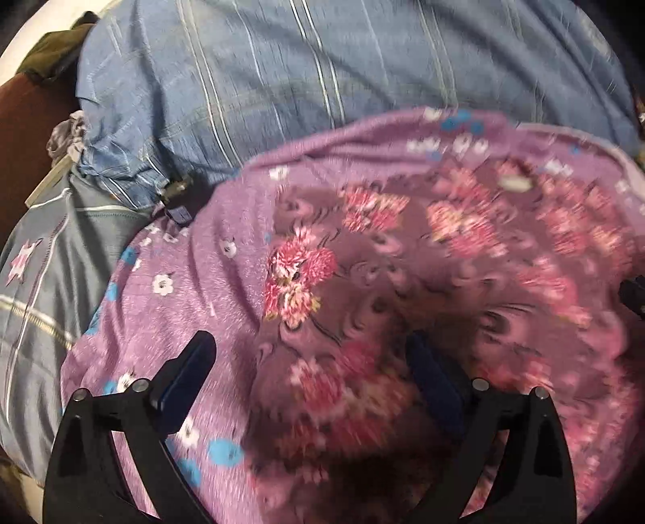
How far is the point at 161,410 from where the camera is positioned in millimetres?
60

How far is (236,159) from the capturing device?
28.7cm

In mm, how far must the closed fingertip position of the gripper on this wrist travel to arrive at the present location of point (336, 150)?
213

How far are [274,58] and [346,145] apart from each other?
142 mm

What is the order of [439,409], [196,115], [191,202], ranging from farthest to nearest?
[191,202] > [196,115] > [439,409]

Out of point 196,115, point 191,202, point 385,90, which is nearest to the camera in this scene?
point 385,90

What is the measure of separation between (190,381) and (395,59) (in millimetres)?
342

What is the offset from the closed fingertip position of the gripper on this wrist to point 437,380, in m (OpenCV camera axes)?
(0.049, 0.010, -0.053)

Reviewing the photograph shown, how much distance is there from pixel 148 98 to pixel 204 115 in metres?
0.106

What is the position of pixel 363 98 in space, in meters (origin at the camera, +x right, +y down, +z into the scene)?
(0.060, -0.187, 0.232)

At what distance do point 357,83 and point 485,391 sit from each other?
29.7 cm

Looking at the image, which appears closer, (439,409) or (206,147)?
(439,409)

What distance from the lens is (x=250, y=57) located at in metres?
0.215

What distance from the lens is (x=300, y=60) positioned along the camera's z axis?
21.5cm

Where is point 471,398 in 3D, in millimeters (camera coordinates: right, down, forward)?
(54, 45, 60)

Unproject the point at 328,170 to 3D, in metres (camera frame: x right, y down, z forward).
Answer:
(0.020, -0.101, 0.255)

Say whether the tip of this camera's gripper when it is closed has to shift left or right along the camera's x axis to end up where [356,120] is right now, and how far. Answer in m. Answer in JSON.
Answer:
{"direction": "right", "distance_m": 0.053}

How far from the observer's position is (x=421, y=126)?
0.227m

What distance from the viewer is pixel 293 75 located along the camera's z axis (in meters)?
0.226

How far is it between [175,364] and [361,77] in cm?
30.8

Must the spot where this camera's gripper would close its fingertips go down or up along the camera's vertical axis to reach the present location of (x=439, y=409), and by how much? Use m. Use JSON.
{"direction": "down", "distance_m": 0.020}

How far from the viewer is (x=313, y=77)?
225 millimetres

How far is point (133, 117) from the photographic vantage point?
249mm

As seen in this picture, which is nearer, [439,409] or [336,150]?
[439,409]

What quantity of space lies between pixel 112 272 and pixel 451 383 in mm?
366

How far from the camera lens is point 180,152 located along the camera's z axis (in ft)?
0.930
